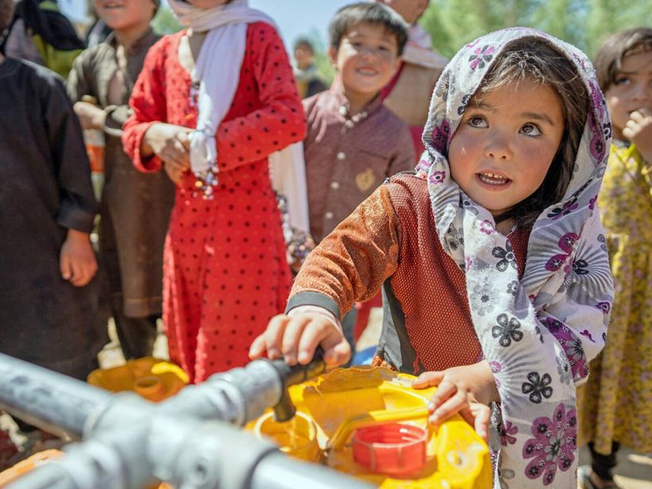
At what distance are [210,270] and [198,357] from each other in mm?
345

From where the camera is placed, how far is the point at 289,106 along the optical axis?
92.8 inches

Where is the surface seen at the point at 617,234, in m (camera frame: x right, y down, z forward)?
(1.35, -0.05, 2.88)

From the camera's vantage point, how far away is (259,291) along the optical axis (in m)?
2.49

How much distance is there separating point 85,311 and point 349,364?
118 cm

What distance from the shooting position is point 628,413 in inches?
117

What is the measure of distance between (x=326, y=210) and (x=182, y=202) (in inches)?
28.3

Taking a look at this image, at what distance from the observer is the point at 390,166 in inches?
117

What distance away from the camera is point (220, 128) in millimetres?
2348

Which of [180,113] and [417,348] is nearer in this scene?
[417,348]

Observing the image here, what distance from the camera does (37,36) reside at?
342 centimetres

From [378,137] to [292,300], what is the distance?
1.87 m

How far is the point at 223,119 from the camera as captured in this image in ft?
8.05

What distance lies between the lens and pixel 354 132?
2.97m

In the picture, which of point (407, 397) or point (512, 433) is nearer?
point (407, 397)

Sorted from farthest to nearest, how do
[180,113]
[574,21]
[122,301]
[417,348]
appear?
[574,21] > [122,301] > [180,113] > [417,348]

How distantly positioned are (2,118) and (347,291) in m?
1.83

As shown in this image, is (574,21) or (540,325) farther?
(574,21)

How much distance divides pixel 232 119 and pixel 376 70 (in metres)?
0.84

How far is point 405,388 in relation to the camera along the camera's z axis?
1074 millimetres

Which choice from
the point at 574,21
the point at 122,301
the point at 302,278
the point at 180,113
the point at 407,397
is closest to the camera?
the point at 407,397

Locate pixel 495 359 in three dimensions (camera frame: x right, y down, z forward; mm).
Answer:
(348, 236, 1281)

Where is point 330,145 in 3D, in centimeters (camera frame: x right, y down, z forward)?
(2, -47, 299)
